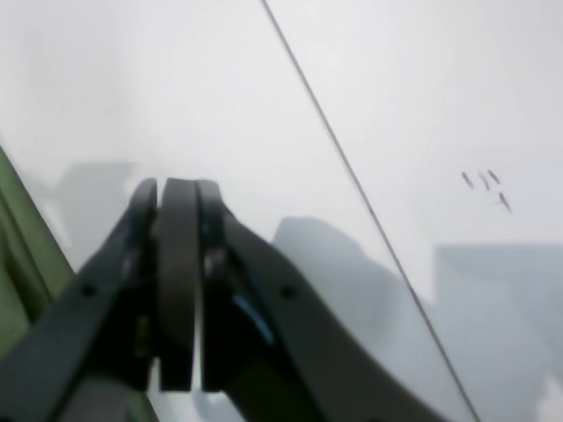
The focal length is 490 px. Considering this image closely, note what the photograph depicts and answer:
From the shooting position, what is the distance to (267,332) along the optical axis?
0.076 m

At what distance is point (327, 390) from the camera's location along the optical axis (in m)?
0.063

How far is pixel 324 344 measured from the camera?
72 millimetres

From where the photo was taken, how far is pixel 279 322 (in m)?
0.075

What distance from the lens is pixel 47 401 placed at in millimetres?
54

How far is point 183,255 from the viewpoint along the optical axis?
0.089 meters

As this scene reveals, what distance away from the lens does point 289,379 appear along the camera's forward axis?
0.069m
